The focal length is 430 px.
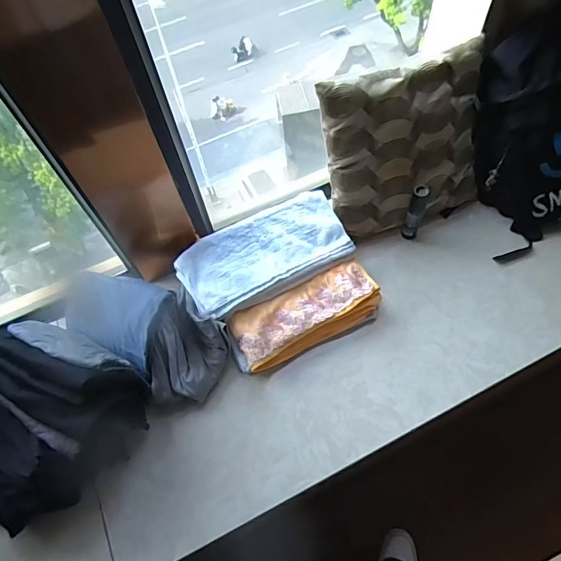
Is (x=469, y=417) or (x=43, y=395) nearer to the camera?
(x=43, y=395)

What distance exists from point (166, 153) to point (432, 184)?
25.31 inches

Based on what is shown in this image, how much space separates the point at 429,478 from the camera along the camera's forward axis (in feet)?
3.815

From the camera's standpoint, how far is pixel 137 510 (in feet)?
2.794

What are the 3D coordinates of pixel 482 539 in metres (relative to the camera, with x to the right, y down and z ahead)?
(0.514, 0.657, 1.089)

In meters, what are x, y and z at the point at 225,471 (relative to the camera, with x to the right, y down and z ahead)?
(-0.111, 0.387, 0.868)

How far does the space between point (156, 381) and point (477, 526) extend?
0.895 metres

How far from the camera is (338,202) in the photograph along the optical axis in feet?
3.415

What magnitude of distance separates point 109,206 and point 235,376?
0.489 meters

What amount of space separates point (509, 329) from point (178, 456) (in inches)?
30.57

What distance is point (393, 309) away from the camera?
3.275 feet

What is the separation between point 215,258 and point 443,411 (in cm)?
59.8

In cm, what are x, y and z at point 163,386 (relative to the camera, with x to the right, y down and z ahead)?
(-24.5, 22.2, 90.1)

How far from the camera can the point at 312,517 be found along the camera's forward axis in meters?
1.179

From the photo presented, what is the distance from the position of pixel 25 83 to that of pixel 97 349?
18.67 inches

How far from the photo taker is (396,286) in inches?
40.68

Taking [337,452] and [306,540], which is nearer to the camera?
[337,452]

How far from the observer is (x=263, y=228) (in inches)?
40.30

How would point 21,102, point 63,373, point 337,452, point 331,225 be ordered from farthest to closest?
point 331,225 > point 337,452 > point 63,373 > point 21,102

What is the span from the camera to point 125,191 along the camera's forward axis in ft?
3.355

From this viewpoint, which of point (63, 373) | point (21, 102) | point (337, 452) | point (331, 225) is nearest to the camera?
point (21, 102)

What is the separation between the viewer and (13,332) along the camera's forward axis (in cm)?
84.8

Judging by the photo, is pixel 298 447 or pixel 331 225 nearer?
pixel 298 447
